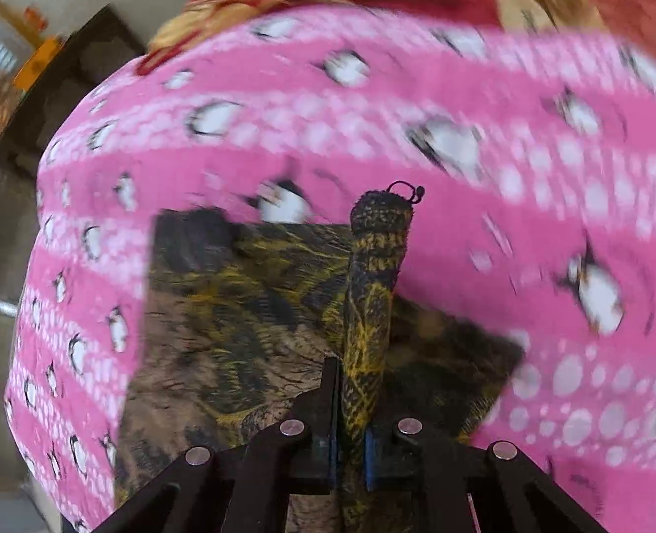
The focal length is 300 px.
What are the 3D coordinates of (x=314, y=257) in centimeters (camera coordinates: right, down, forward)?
(-0.7, -0.5, 15.6)

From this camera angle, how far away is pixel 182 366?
16.5 cm

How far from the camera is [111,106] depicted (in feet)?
0.92

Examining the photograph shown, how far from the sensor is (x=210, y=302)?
6.70 inches

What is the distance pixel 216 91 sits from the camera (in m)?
0.22

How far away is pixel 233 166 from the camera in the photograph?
19.0cm

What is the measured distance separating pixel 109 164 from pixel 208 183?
0.17 metres

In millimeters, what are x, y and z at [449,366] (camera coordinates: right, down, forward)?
(57, 46, 130)

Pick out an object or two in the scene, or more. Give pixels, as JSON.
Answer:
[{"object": "dark wooden cabinet", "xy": [77, 66]}]

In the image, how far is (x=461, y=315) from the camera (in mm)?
136

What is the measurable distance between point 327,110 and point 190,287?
0.14m

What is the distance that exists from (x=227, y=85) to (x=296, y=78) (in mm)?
64

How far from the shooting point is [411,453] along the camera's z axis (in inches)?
2.60

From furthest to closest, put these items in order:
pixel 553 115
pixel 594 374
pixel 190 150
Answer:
pixel 190 150, pixel 553 115, pixel 594 374

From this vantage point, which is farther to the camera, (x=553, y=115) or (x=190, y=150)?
(x=190, y=150)

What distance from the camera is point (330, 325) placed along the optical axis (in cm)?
14.6

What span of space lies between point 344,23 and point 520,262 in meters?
0.25

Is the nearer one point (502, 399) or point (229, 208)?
point (502, 399)
